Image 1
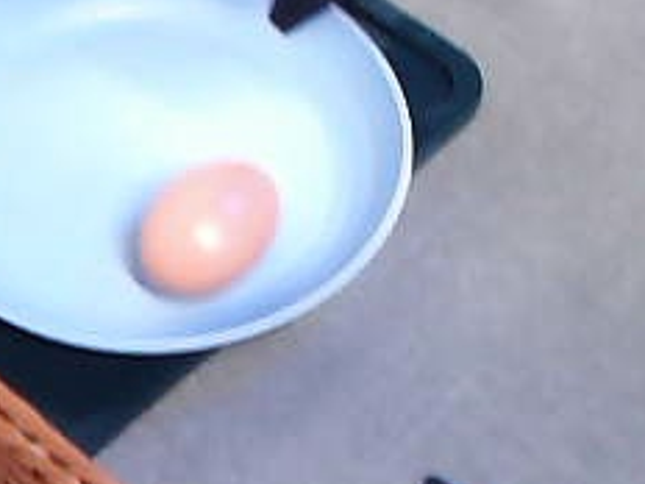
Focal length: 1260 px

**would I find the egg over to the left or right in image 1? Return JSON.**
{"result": "left"}

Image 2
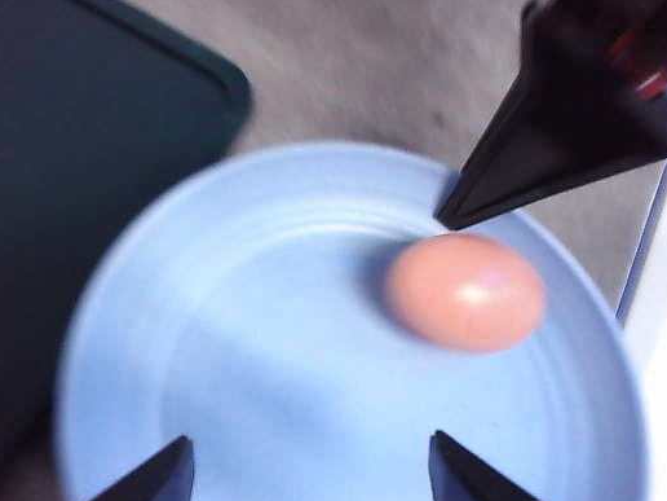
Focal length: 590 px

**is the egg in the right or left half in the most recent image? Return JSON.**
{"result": "right"}

